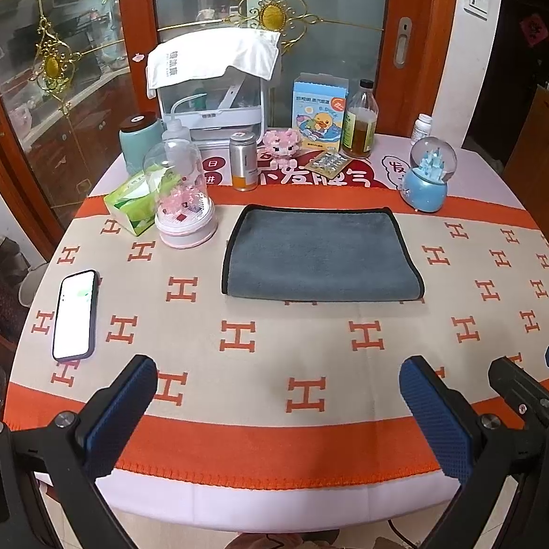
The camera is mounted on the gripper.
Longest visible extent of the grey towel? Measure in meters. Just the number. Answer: 0.295
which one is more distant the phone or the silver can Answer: silver can
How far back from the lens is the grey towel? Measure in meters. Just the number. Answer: 0.449
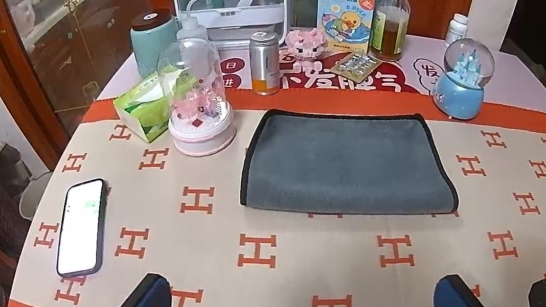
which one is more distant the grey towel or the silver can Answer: silver can
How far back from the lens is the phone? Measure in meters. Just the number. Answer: 0.358
